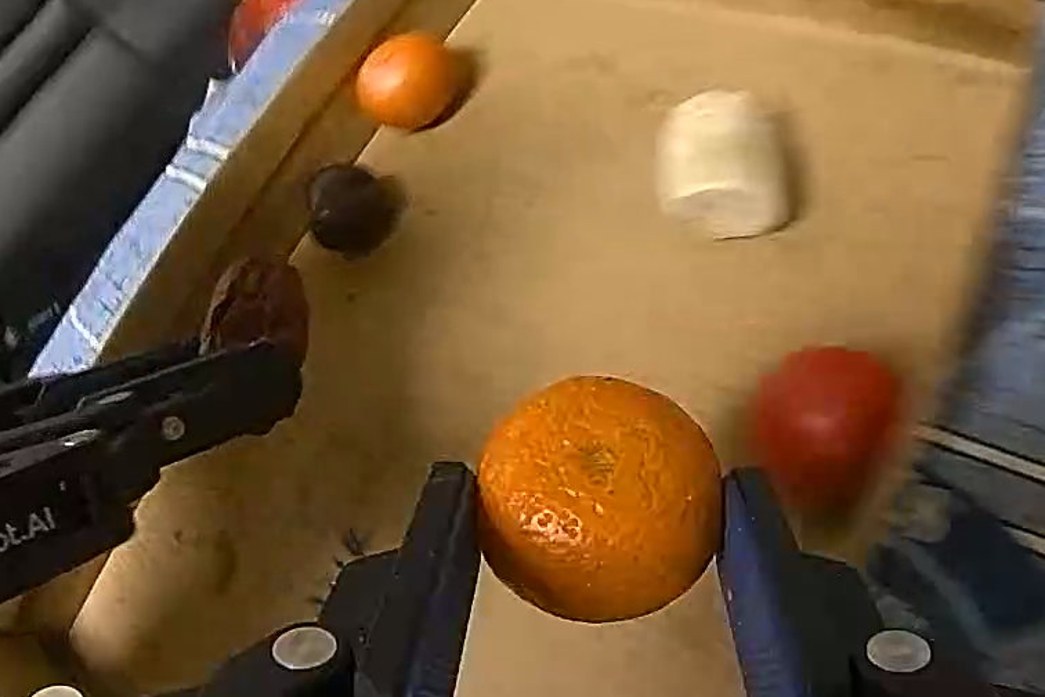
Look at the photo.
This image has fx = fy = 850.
### Does a push to the left in the image carry the orange at (x=599, y=481) toward or away from the tomato at (x=821, y=419)?
Away from

### If the orange at (x=599, y=481) were pushed straight away from the tomato at (x=821, y=419), which way would it move from the camera's view, left or right?
Left

